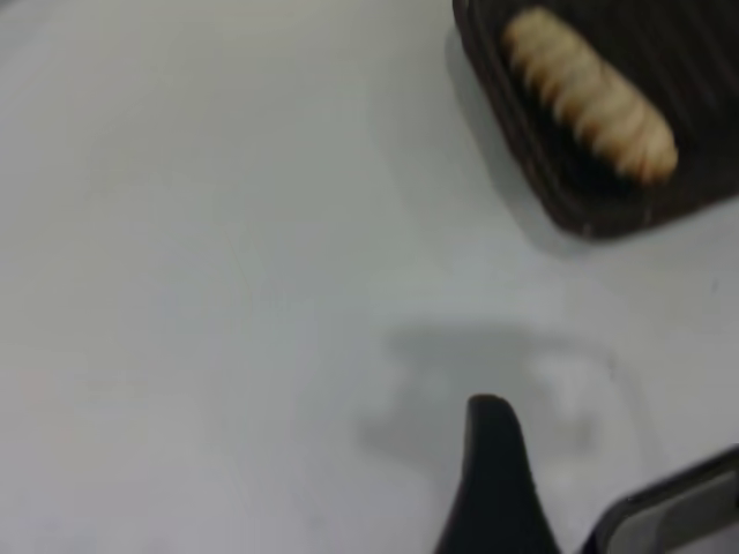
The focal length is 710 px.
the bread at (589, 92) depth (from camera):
43.4 cm
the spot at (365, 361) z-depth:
52.5 cm
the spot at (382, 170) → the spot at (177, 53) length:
18.9 cm
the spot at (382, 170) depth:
53.2 cm
